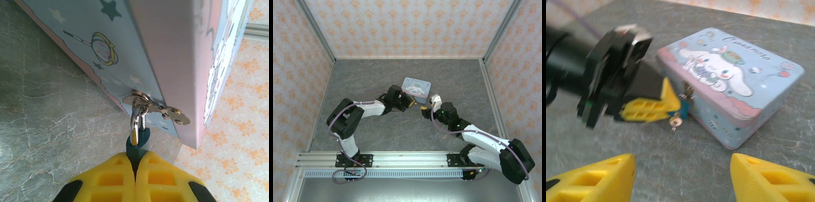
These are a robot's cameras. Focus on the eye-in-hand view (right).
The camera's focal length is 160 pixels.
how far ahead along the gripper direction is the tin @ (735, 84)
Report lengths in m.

Close to 0.124 m.

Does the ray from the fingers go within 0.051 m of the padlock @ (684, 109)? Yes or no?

Yes.

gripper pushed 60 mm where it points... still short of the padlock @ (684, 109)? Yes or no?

Yes.

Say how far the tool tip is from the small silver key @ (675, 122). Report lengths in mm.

About 115 mm straight-line.

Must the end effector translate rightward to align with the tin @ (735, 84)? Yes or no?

Yes.

